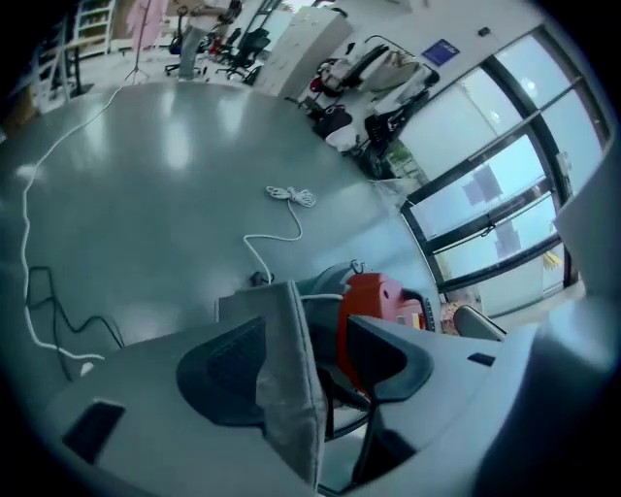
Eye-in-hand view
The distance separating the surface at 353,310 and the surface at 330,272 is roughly 108 mm.
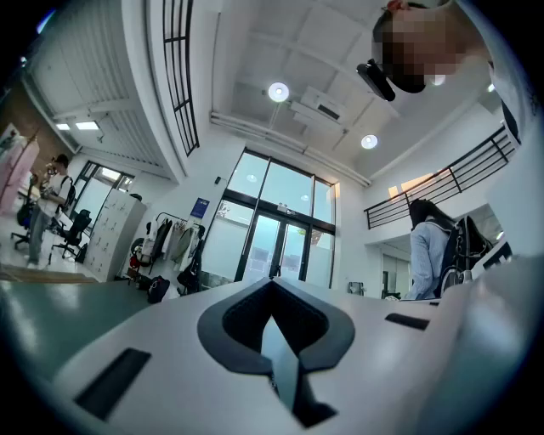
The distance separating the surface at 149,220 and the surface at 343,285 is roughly 4716 mm.
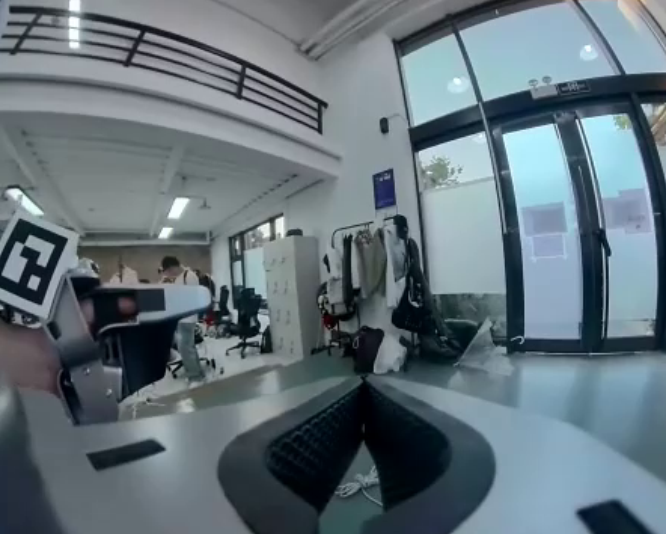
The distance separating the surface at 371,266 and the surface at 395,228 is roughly 428 mm.
